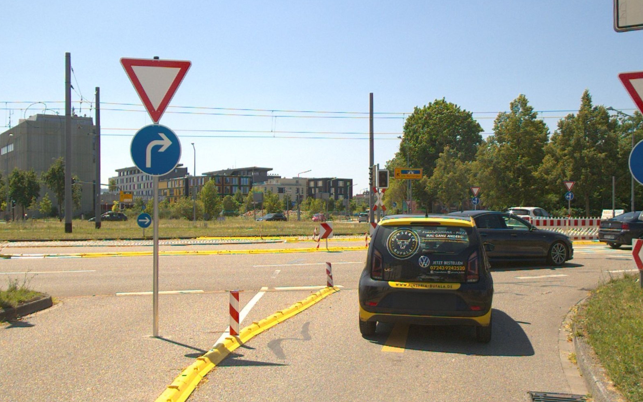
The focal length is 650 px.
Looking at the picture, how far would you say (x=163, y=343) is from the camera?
24.8ft

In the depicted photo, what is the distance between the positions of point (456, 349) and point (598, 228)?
19.2m

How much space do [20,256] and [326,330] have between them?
13.8 m

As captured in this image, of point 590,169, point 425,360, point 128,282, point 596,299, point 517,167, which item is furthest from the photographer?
point 517,167

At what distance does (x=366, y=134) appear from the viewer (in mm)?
38407

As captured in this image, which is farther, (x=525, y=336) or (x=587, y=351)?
(x=525, y=336)

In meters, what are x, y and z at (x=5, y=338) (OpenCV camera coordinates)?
(-3.75, 1.56, 7.77)

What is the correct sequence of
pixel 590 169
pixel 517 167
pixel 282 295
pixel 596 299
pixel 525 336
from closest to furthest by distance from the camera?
pixel 525 336, pixel 596 299, pixel 282 295, pixel 590 169, pixel 517 167

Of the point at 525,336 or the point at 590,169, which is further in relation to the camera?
the point at 590,169

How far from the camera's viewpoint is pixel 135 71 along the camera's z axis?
808 centimetres

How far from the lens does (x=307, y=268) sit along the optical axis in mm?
16536

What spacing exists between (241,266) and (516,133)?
57.2m

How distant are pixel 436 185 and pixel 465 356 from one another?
71.3 m

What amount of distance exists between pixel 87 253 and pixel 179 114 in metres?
12.8

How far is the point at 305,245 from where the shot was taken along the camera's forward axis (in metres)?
24.7

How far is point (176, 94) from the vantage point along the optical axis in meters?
8.28

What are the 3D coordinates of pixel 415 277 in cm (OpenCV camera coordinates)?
(107, 84, 744)

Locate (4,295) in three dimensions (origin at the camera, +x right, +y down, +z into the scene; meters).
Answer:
(-5.07, 1.44, 10.50)

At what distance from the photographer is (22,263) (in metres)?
17.8

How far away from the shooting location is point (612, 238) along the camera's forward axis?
24671mm

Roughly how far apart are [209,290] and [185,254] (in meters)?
8.27

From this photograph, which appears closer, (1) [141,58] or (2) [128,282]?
(1) [141,58]

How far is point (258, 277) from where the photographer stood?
14.6 metres
